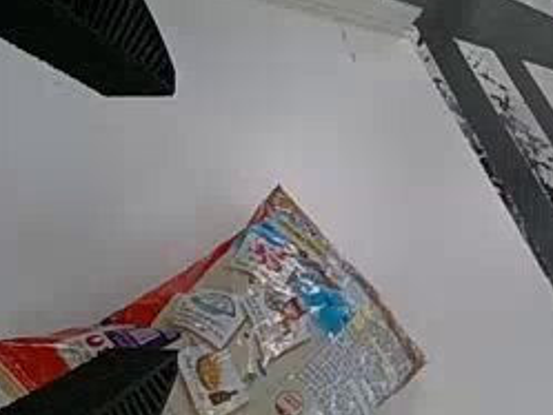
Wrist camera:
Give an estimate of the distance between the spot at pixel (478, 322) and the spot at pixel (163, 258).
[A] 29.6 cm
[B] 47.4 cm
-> A
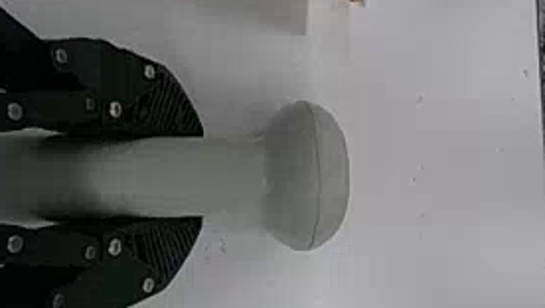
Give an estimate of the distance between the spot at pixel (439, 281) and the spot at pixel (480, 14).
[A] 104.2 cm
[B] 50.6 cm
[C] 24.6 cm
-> C
